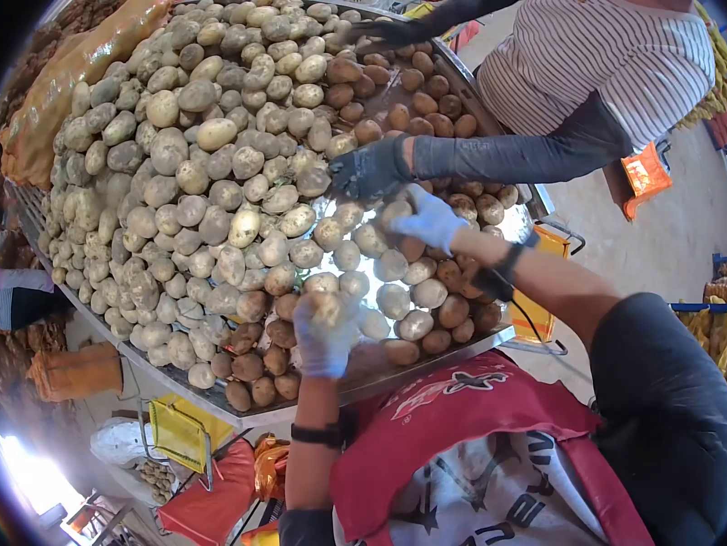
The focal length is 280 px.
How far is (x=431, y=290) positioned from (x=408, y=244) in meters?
0.094

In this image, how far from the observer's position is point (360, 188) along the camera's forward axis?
42.3 cm

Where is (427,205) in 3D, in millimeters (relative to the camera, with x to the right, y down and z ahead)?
(93, -99, 392)

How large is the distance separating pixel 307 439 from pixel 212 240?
0.342 m

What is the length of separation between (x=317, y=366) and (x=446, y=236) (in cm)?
24.6

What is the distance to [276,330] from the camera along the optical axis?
17.70 inches

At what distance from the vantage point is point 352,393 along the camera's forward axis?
0.494 metres

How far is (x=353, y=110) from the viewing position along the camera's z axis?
49.1 centimetres

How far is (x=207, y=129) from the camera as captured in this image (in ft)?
1.252

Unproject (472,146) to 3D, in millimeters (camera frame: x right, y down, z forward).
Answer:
(143, -170, 326)

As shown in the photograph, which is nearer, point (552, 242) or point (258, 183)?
point (258, 183)

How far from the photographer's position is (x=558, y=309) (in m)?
0.273

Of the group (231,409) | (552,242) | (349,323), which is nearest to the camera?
(349,323)

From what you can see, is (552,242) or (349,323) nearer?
(349,323)

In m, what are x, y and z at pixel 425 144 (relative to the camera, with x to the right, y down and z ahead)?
(0.084, -0.178, 0.353)

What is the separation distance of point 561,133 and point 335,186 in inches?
13.78

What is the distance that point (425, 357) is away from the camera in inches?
19.38

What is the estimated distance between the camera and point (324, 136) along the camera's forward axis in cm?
46.9

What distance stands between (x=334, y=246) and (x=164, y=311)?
1.195 feet

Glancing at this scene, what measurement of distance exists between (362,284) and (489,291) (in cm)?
21.3

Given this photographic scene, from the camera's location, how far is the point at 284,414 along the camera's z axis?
17.47 inches

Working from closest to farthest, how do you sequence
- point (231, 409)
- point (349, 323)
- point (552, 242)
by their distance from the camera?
point (349, 323)
point (231, 409)
point (552, 242)
